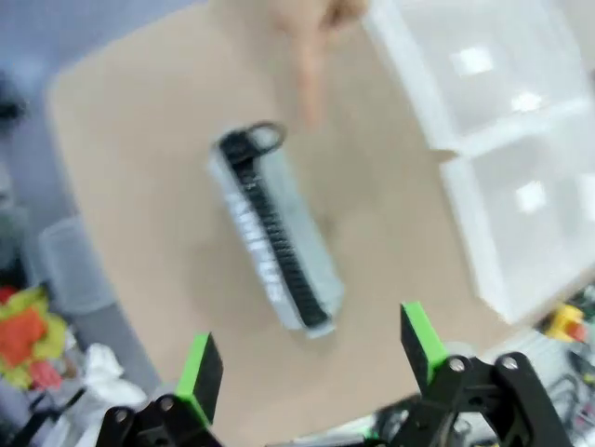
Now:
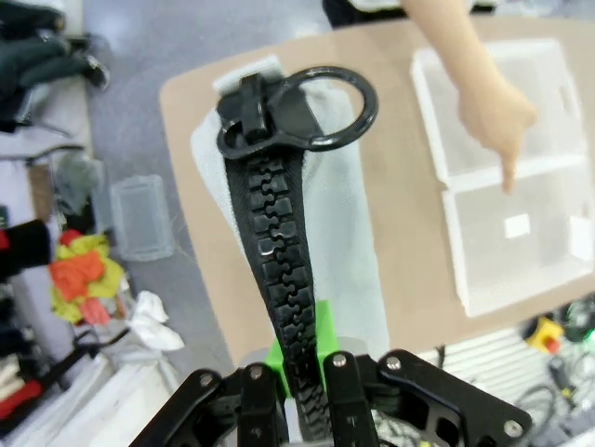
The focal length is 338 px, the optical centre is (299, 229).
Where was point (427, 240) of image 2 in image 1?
[430, 233]
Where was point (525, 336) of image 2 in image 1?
[542, 327]
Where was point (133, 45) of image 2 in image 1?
[49, 71]
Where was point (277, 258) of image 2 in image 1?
moved
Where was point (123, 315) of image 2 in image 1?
[74, 374]
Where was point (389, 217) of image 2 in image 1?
[376, 210]
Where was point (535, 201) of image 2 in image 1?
[546, 163]
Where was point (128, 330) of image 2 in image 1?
[84, 389]
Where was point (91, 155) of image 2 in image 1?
[14, 202]
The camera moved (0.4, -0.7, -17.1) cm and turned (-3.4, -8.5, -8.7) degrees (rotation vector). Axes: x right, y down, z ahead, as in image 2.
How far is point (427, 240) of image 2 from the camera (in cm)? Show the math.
Match in image 1: (430, 233)
Lens distortion: too large to triangulate
Depth ≈ 54.5 cm
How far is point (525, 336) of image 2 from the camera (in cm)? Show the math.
Match in image 1: (542, 327)
Lens distortion: too large to triangulate
Depth ≈ 69.1 cm
